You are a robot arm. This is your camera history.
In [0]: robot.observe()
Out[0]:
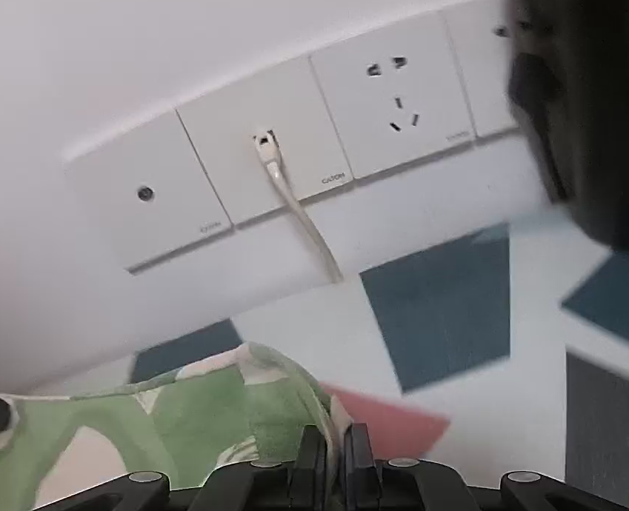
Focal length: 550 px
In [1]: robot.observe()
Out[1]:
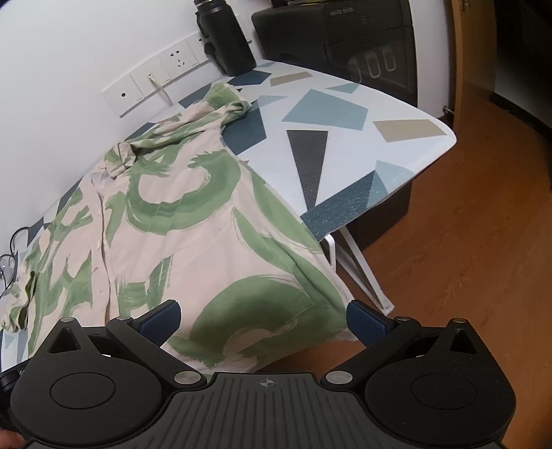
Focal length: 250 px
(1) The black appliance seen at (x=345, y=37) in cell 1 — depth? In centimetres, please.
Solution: 36.5
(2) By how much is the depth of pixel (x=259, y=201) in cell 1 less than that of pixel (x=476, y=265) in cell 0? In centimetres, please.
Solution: 5.6
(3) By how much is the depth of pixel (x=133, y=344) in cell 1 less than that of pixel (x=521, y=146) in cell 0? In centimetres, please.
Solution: 25.9
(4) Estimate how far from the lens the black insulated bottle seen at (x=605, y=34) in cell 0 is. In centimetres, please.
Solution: 22.9
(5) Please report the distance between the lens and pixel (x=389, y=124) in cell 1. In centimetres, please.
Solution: 27.1
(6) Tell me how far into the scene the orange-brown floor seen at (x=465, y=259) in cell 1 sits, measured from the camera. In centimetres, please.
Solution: 74.5
